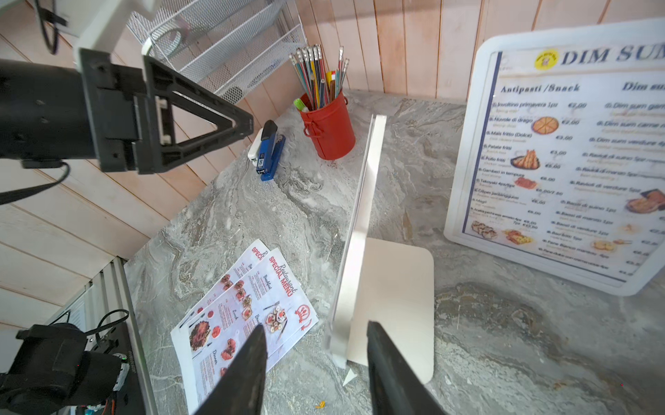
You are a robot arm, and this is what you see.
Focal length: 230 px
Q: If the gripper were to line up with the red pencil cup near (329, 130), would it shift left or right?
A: right
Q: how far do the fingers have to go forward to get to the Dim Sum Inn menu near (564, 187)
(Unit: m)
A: approximately 0.139 metres
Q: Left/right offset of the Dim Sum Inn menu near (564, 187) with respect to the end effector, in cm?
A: right 22.8 centimetres
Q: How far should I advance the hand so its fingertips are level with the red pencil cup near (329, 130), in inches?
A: approximately 16.2 inches
